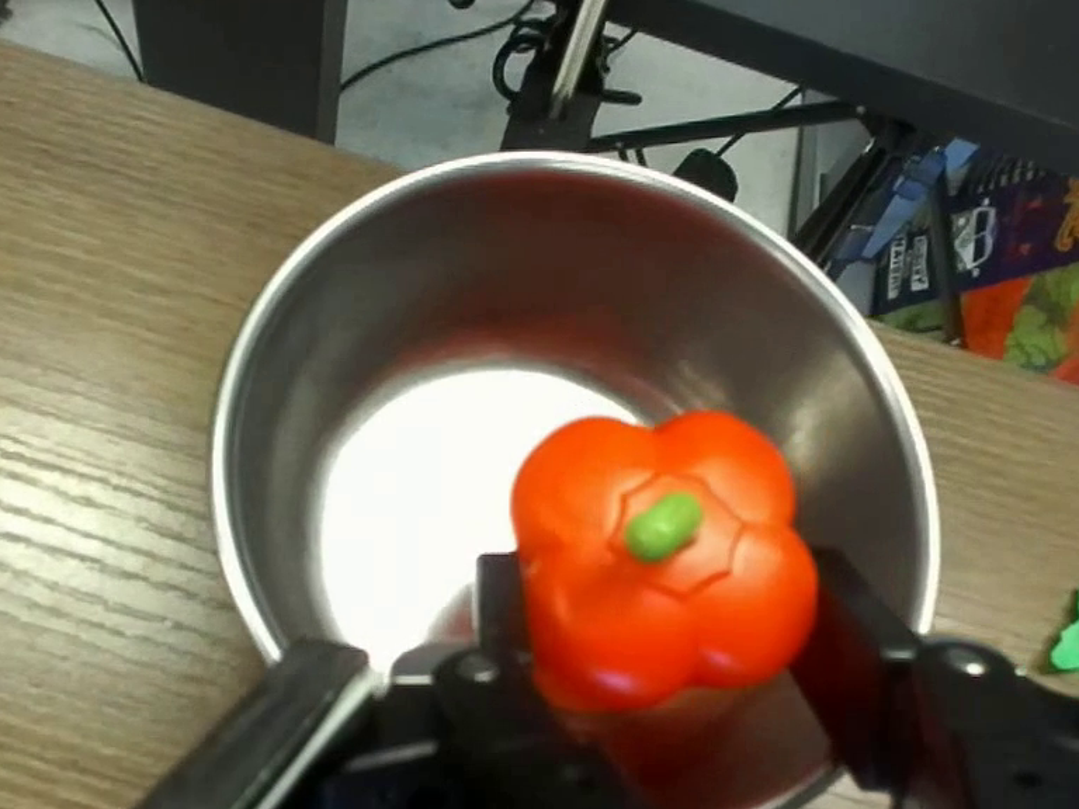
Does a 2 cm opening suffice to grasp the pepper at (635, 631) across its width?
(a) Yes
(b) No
(b) No
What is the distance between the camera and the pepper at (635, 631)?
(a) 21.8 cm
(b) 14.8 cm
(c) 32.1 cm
(b) 14.8 cm
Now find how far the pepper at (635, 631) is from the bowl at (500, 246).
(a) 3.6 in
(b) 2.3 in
(a) 3.6 in
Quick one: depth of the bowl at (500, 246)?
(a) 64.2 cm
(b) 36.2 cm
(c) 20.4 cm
(c) 20.4 cm
